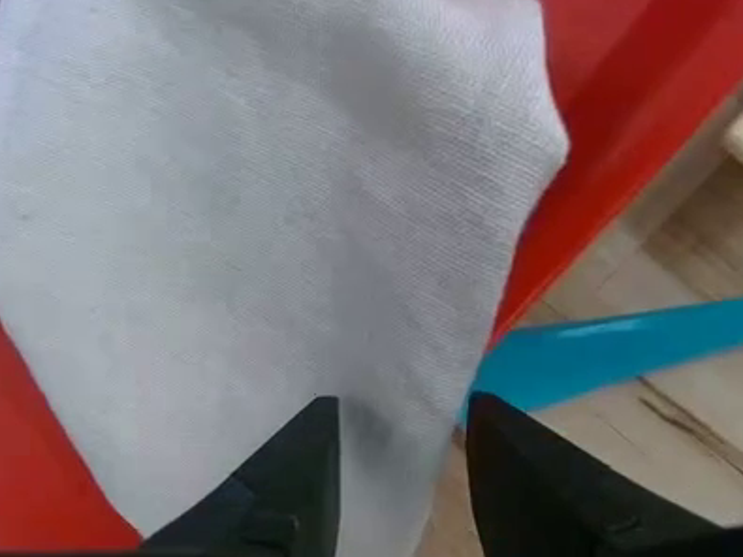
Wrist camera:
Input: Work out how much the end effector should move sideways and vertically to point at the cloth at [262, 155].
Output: 27 mm to the left and 43 mm up.
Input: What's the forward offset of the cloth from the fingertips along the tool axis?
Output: Around 33 mm.
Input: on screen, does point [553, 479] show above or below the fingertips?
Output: Below.
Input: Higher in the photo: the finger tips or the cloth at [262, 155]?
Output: The cloth at [262, 155].
